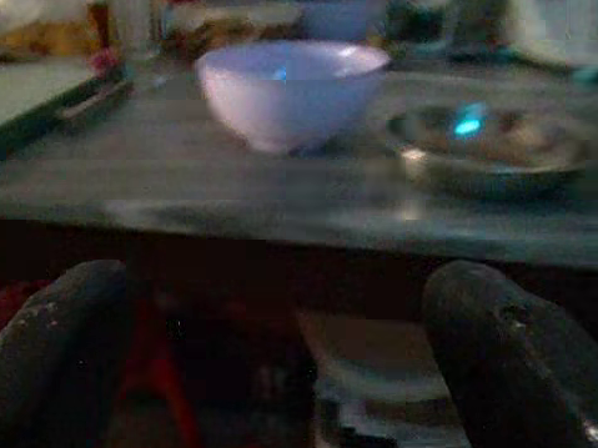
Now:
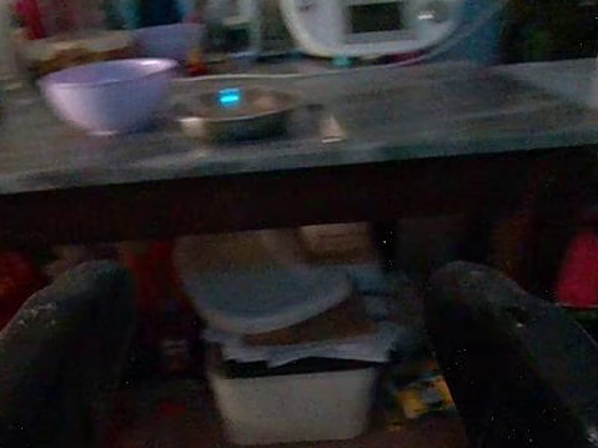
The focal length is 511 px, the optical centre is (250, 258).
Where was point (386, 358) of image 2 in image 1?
out of view
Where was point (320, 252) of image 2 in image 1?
hidden
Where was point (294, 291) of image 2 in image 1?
hidden
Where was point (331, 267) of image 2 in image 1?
hidden
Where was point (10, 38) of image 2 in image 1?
out of view
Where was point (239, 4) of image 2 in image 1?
out of view
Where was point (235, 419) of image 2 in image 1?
out of view
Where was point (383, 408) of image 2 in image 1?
out of view
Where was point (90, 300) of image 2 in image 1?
on the gripper
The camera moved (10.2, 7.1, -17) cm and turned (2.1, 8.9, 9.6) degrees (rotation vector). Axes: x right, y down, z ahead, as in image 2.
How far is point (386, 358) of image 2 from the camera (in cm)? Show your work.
Match in image 1: out of view, so can't triangulate
Depth ≈ 90.0 cm
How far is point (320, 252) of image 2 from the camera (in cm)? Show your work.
Match in image 1: hidden, so can't triangulate
Depth ≈ 105.4 cm
